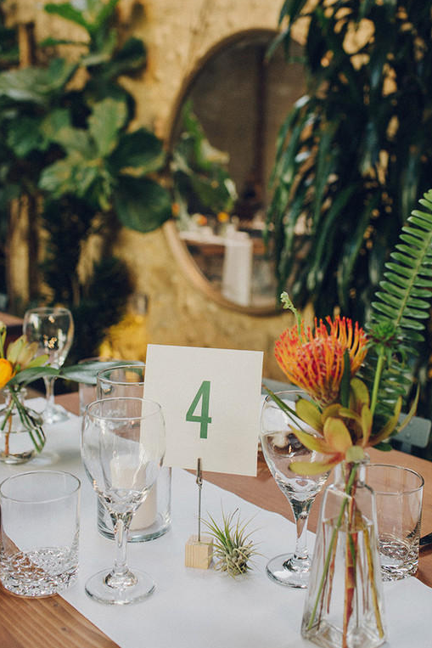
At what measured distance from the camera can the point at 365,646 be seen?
0.65 meters

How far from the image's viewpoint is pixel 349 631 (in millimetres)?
644

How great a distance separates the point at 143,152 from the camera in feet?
12.5

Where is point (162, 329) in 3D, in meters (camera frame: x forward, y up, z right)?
(4.08, -0.04, -0.33)

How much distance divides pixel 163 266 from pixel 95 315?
1.71ft

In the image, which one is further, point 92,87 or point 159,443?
point 92,87

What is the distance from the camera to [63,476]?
2.69ft

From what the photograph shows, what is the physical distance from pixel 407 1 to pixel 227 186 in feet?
5.41

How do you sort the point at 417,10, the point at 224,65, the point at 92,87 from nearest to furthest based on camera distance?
the point at 417,10
the point at 224,65
the point at 92,87

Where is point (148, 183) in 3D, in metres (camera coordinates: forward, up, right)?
(3.83, 0.82, -0.39)

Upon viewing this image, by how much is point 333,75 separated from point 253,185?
1308mm

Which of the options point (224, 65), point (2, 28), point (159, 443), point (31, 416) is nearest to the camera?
point (159, 443)

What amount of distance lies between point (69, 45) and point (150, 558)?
4304 millimetres

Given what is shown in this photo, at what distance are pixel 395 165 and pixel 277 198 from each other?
1.44 feet

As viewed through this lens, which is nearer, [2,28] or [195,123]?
[195,123]

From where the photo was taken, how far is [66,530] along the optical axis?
2.46 ft

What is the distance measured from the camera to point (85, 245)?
4.54m

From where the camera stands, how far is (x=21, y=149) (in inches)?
165

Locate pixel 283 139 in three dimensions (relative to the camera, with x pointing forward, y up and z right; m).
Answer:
(2.29, 0.64, 0.24)

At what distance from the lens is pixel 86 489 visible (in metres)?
1.01

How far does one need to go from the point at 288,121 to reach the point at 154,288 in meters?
2.05

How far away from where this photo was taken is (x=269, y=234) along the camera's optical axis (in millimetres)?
2451

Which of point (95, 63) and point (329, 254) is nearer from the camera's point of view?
point (329, 254)
